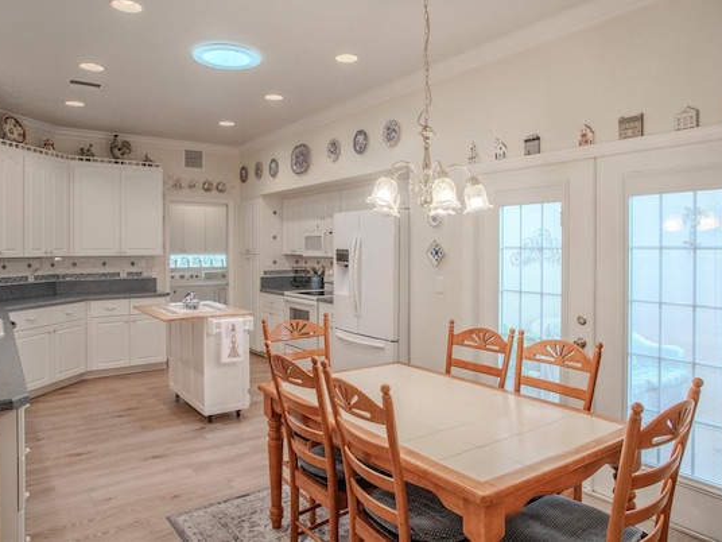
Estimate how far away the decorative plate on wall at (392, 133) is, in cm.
447.3
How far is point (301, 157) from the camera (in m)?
5.81
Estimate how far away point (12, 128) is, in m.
5.25
